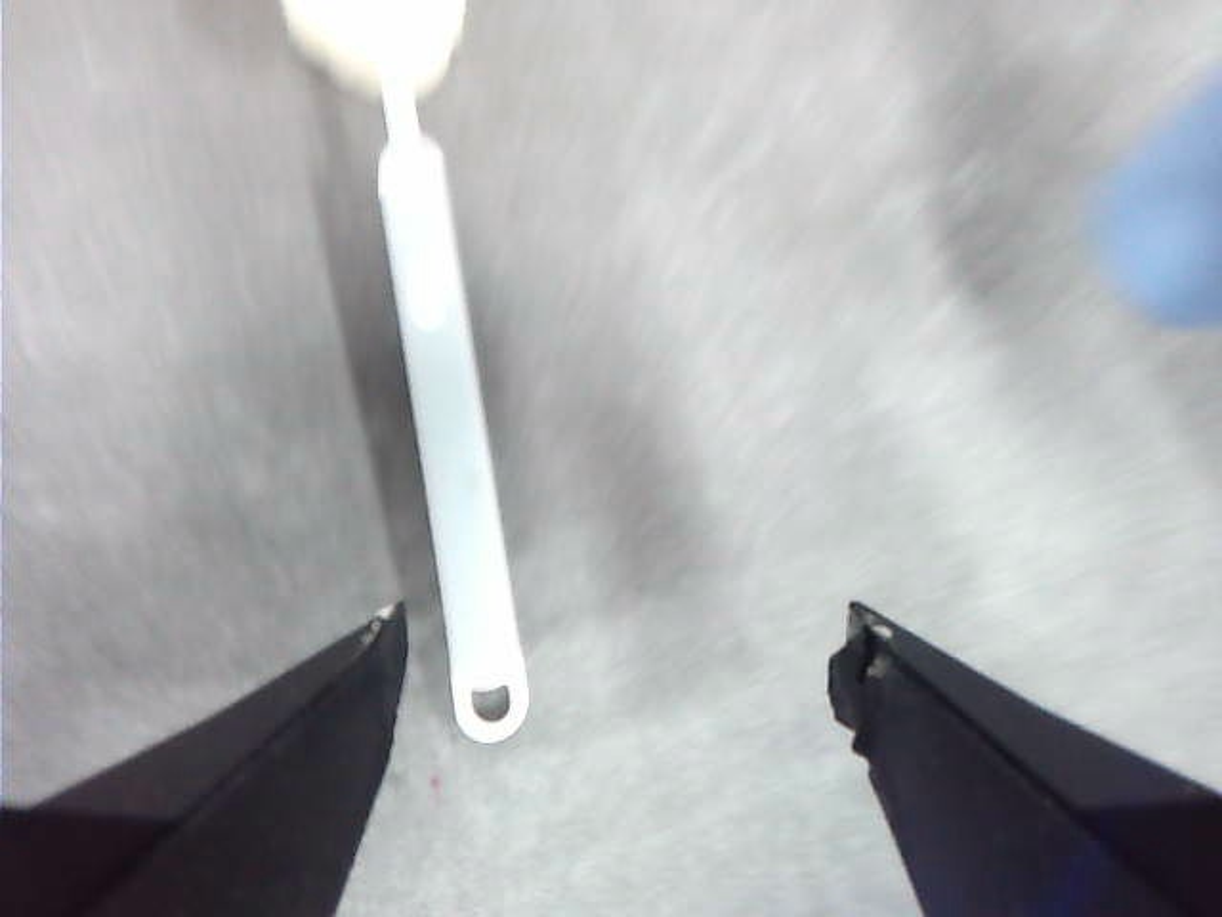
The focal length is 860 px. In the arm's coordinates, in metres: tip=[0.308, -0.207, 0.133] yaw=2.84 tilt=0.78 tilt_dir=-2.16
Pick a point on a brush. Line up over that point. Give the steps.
Brush: pixel (443, 461)
Where the gripper would land: (512, 712)
Error right in the image ≈ -0.024 m
Error up in the image ≈ 0.065 m
Image right, in the arm's axes = (cos(yaw), sin(yaw)) = (cos(2.84), sin(2.84)) = (-0.955, 0.297)
Image up, in the arm's axes = (-sin(yaw), cos(yaw)) = (-0.297, -0.955)
Move = error right × image right + error up × image up = -0.024 × (-0.955, 0.297) + 0.065 × (-0.297, -0.955) = (0.004, -0.069) m
Goal = tip + move = (0.308, -0.207) + (0.004, -0.069) = (0.312, -0.276) m
Length of the move = √(0.004² + (-0.069)²) = 0.069 m
Already lined up (within 0.02 m)? 0.069 ≥ 0.02, so no
